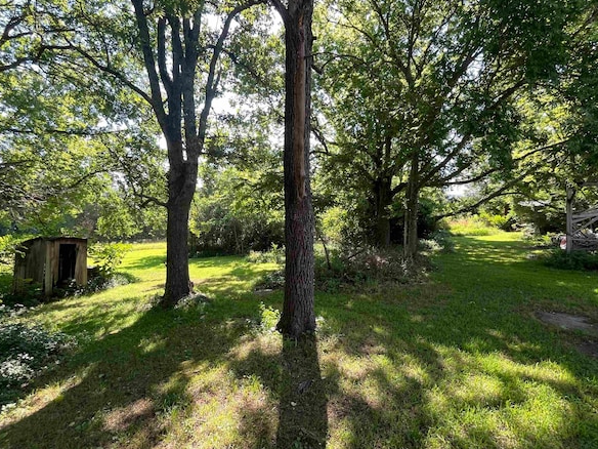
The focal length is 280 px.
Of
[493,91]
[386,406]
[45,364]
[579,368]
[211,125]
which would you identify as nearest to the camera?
[386,406]

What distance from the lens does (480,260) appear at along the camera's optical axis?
10525mm

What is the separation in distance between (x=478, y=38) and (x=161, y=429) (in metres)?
6.96

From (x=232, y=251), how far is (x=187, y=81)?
1332 centimetres

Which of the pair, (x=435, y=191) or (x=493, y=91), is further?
(x=435, y=191)

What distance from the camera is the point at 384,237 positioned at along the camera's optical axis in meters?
10.4

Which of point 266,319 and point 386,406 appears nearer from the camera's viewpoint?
point 386,406

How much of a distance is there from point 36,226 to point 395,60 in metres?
11.2

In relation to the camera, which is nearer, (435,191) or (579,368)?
(579,368)

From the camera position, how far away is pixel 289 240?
390cm

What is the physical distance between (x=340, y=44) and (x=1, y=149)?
1016 centimetres

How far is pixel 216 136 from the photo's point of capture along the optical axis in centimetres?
706

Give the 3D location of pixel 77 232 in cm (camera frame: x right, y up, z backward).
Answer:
(-758, -27, -978)

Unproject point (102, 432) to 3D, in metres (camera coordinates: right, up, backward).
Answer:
(-1.69, -1.79, -2.43)

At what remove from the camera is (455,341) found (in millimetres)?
3759

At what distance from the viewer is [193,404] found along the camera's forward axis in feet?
8.83

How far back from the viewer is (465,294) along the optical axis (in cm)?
607

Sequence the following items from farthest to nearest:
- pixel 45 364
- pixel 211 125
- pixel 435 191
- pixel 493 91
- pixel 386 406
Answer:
1. pixel 435 191
2. pixel 211 125
3. pixel 493 91
4. pixel 45 364
5. pixel 386 406

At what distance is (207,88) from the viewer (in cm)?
633

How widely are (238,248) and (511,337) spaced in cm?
1563

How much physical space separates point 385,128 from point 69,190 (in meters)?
8.00

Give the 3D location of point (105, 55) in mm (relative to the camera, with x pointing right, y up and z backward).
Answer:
(-4106, 3586, -6148)

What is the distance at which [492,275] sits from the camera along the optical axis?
7932 mm
